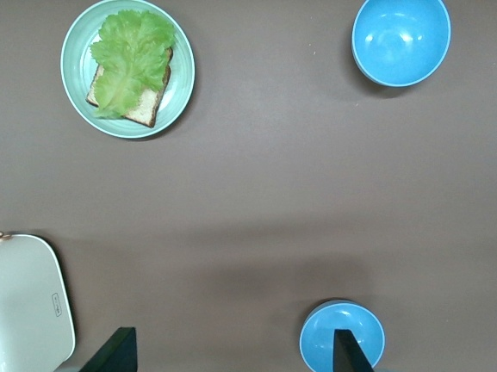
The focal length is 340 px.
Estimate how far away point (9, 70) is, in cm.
51.1
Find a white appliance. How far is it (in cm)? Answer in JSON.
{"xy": [26, 323], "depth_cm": 45.9}
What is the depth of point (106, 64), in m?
0.470
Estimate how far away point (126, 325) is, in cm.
57.8
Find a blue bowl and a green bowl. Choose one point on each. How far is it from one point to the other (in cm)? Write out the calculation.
Blue bowl: pixel (401, 36), depth ≈ 48.9 cm
Green bowl: pixel (77, 65), depth ≈ 49.9 cm
Offset across the image ≈ 48.5 cm
Depth offset = 49.9 − 48.9 = 1.0 cm
Distance = √(offset across the image² + depth offset²) = √(48.5² + 1.0²) = 48.5 cm
